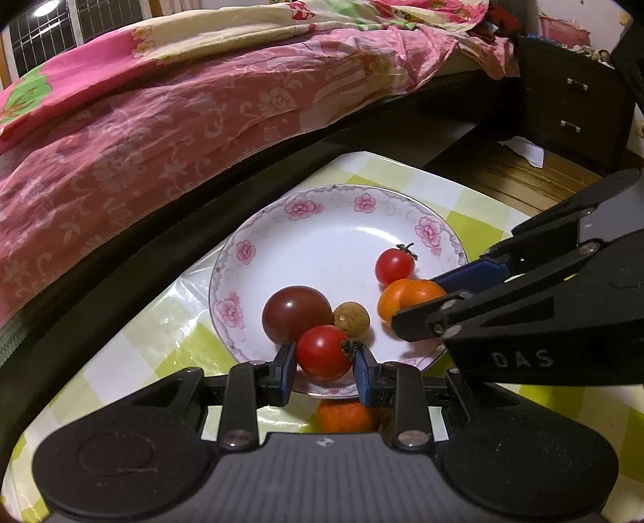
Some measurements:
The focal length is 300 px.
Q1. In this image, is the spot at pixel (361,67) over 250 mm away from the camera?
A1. yes

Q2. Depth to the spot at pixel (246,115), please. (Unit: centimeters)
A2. 24.7

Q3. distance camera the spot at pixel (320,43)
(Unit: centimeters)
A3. 27.9

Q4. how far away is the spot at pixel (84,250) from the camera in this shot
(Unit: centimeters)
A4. 18.4

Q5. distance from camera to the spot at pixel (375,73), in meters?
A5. 0.333

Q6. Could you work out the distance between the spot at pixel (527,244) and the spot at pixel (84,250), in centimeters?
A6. 30.0

